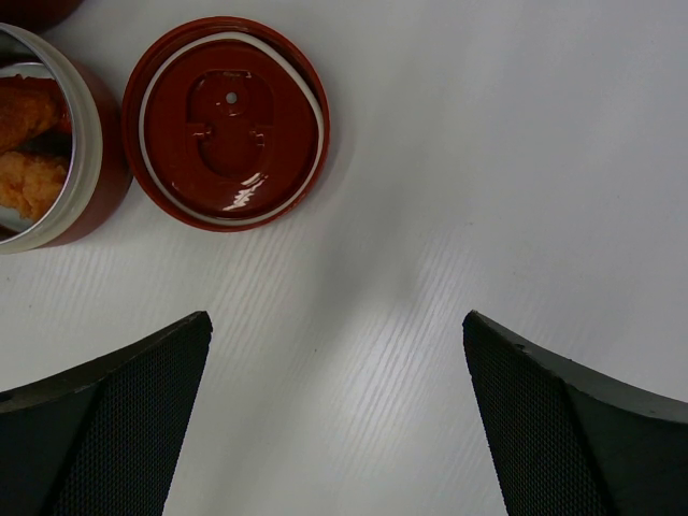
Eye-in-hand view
**Question:** how much further forward from fingertips to the red lid at <226, 115>
**Answer:** 0.138m

**Question:** Please say whether the red lid at <226, 115> lies to the right of the robot's hand. Answer yes or no.
**Answer:** no

